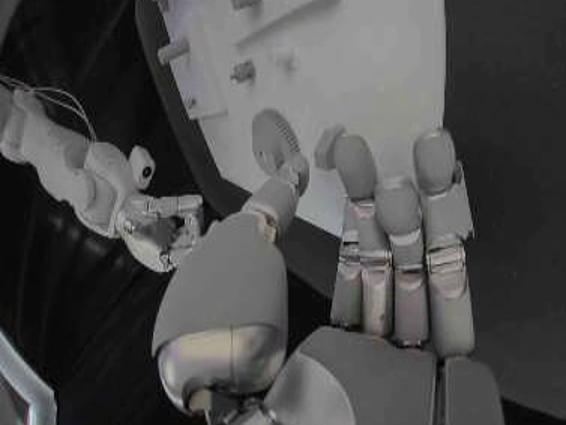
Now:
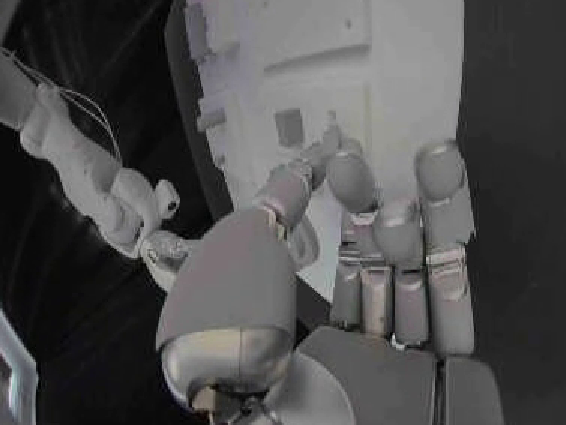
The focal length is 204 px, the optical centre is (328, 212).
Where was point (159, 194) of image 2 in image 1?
[134, 162]
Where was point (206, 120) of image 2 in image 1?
[168, 51]
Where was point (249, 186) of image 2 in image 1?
[222, 119]
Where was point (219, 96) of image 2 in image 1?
[182, 25]
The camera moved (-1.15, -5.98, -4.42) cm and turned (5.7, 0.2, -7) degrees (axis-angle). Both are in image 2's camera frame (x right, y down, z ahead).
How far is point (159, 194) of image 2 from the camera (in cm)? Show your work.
Match in image 1: (134, 162)
Lens distortion: too large to triangulate
Estimated depth ≈ 28.2 cm
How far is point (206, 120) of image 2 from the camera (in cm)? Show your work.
Match in image 1: (168, 51)
Lens distortion: too large to triangulate
Estimated depth ≈ 21.6 cm
